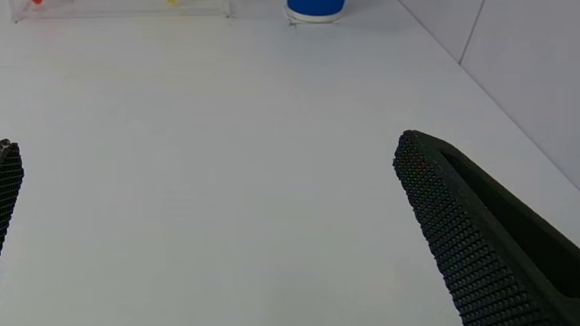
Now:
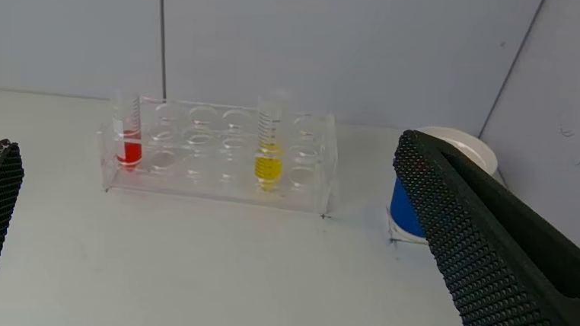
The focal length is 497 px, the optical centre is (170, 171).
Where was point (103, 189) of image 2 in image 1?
[13, 21]
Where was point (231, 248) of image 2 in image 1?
[144, 40]
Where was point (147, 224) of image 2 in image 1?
[59, 35]
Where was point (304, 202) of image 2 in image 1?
[209, 6]
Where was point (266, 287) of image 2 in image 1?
[179, 59]
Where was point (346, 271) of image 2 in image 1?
[252, 43]
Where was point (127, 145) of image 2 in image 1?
out of view
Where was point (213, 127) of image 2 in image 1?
out of view
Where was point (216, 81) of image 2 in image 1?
out of view
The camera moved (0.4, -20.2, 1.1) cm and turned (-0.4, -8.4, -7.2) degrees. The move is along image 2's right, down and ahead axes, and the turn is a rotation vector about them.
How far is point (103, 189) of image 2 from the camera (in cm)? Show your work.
In image 1: (13, 21)
Lens distortion: small
With the camera's turn undone = (13, 21) rotated by (0.4, 8.4, 7.2) degrees = (109, 9)
Shift in y = 9 - 189 = -180 px
Pixels from centre = 9 - 171 = -162 px
Depth = (focal length * move down - pixels from centre * move ahead) / shift = (497 * (-20.2) - (-162) * 1.1) / (-180) = (-10039.4 - (-178.2)) / (-180) = -9861.2 / (-180) = 54.8 cm
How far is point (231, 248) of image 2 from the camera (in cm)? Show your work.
In image 1: (144, 40)
Lens distortion: small
With the camera's turn undone = (144, 40) rotated by (0.4, 8.4, 7.2) degrees = (234, 38)
Shift in y = 38 - 248 = -210 px
Pixels from centre = 38 - 171 = -133 px
Depth = (focal length * move down - pixels from centre * move ahead) / shift = (497 * (-20.2) - (-133) * 1.1) / (-210) = (-10039.4 - (-146.3)) / (-210) = -9893.1 / (-210) = 47.1 cm
